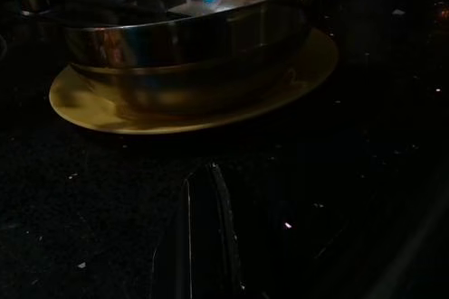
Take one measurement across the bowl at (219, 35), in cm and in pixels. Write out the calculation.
Real size ≈ 13.8 cm
Opposite edges: (70, 63), (311, 19)
Size in the image = sqrt((311 - 70)^2 + (63 - 19)^2) = 245 px
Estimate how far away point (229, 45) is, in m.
0.18
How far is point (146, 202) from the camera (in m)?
0.17
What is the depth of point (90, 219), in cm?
16.4
